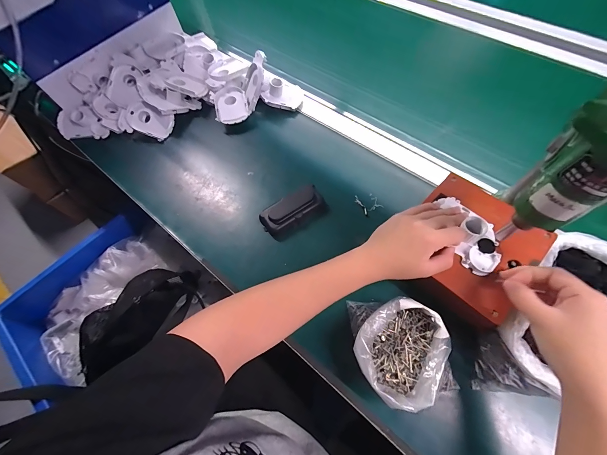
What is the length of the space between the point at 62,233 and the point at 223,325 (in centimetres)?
143.5

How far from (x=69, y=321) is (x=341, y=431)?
24.94 inches

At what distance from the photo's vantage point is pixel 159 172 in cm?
51.6

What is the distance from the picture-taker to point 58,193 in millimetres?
1142

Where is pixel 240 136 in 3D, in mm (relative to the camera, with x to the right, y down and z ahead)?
(-124, -180, 543)

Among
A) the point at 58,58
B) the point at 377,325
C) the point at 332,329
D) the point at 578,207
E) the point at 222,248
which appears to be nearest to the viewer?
the point at 578,207

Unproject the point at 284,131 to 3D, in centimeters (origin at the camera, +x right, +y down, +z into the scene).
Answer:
(-3.9, -19.4, 55.6)

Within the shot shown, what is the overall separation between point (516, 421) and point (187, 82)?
0.75 meters

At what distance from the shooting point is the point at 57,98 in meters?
0.51

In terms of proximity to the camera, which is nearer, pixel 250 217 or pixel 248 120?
pixel 250 217

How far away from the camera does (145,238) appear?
686mm

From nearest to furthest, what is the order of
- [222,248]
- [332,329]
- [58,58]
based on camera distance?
[332,329], [222,248], [58,58]

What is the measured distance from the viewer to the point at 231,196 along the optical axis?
1.609ft

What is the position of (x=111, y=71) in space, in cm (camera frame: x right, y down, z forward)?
(-37.4, -30.4, 53.7)

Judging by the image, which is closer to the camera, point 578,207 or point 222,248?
point 578,207

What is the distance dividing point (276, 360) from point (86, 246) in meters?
0.51

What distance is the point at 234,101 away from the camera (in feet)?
1.81

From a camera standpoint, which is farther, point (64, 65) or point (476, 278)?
point (64, 65)

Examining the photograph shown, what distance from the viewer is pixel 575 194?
209 millimetres

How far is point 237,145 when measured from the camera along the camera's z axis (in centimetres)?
53.7

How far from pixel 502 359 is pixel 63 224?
5.374 feet

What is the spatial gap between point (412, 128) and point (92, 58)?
63.6 cm

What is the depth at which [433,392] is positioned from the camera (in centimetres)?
29.4
